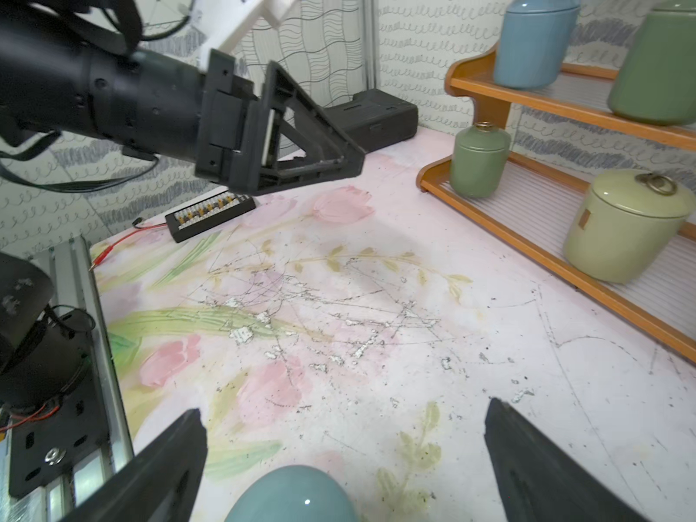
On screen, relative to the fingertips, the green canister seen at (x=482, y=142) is higher.
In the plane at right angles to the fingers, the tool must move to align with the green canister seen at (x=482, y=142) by 188 millimetres right and 38 millimetres up.
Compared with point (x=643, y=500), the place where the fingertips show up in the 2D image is higher.
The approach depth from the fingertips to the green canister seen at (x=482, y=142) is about 364 millimetres.
